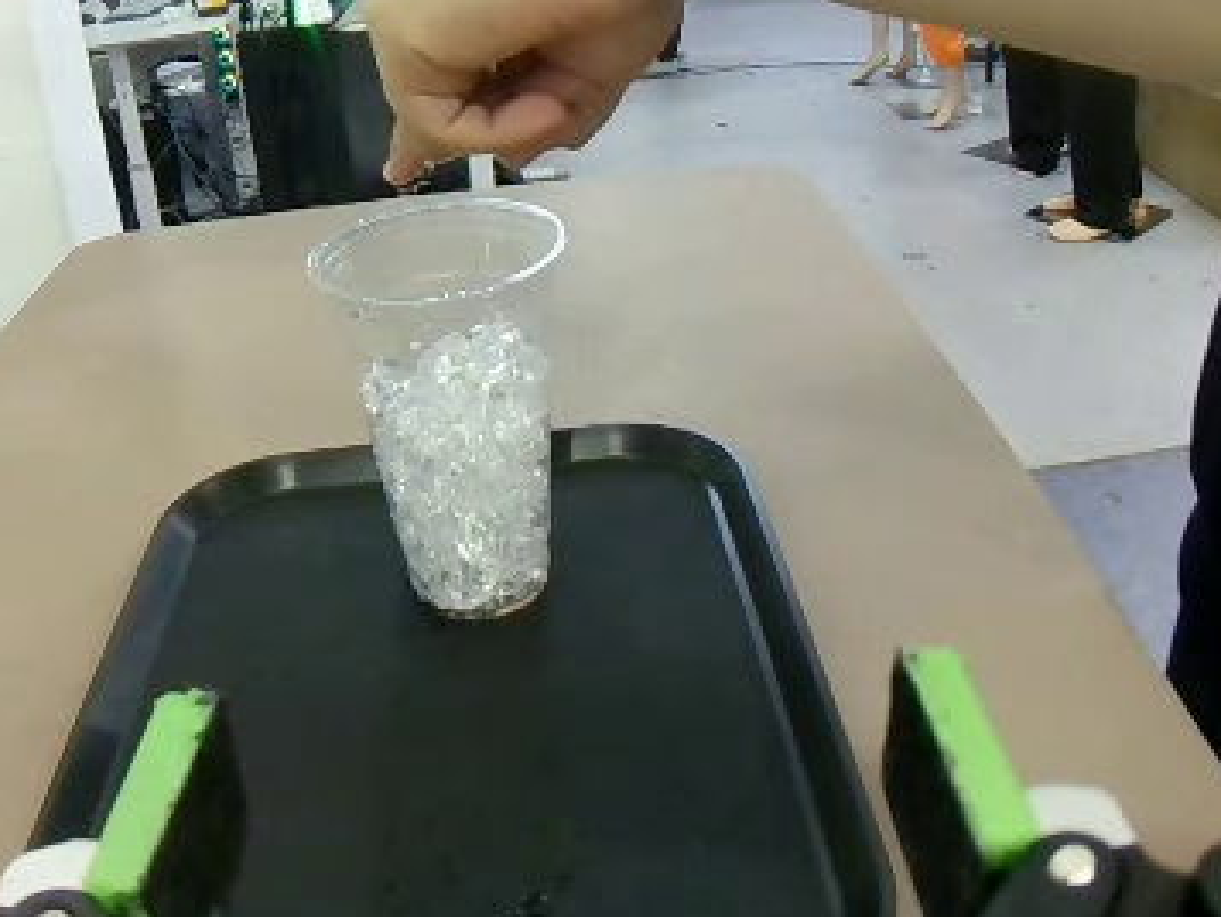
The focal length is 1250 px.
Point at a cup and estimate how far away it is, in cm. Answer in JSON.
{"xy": [439, 285], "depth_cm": 44.2}
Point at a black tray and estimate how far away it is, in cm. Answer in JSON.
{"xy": [569, 843], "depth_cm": 34.5}
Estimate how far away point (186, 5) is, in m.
3.149
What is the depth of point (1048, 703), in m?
0.357
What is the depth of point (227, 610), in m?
0.483
